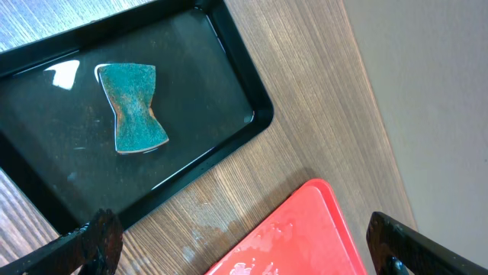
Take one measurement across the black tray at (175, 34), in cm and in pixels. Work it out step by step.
Actual size ≈ 20.3 cm
Edges: (97, 21), (159, 204)
Size in the image = √((159 − 97)² + (204 − 21)²) = 193 px
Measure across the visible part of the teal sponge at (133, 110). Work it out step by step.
Actual size ≈ 9.2 cm
Edges: (125, 64), (141, 152)
Size in the image = √((141 − 125)² + (152 − 64)²) = 89 px
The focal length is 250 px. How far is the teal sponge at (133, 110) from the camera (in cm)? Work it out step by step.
Depth = focal length × actual size / size in the image = 250 × 9.2 / 89 = 25.8 cm
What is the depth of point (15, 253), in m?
0.238
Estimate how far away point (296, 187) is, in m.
0.412
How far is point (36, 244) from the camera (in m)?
0.245
